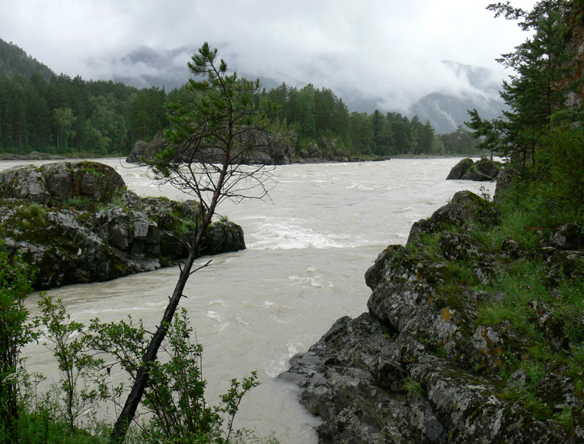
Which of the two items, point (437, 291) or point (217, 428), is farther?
point (437, 291)

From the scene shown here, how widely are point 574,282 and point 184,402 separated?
6.65 m

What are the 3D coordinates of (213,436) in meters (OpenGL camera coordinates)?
(-1.01, -2.77, -4.92)

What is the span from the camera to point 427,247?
9609 mm

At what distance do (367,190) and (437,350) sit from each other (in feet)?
103

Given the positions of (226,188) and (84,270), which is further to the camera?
(84,270)

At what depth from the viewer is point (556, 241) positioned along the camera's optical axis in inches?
314

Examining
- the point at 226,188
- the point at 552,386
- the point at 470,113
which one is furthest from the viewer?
the point at 470,113

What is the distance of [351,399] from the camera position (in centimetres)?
595

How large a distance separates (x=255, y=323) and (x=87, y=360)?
5.62 m

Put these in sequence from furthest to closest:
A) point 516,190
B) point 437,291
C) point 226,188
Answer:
1. point 516,190
2. point 437,291
3. point 226,188

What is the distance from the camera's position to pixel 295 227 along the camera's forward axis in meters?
21.8

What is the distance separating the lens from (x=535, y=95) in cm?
1581

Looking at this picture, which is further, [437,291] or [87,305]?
[87,305]

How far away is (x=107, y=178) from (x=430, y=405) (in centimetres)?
1552

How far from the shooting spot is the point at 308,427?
19.9 feet

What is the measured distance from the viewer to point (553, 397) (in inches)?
173

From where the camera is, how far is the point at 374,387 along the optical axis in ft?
20.1

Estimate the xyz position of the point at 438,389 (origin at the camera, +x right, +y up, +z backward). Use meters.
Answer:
(1.98, -2.25, -5.10)

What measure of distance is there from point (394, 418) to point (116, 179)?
15.1 meters

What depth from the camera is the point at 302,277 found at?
534 inches

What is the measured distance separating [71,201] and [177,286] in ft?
40.5

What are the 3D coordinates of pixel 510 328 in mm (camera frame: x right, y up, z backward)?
(3294, -1604, -5688)
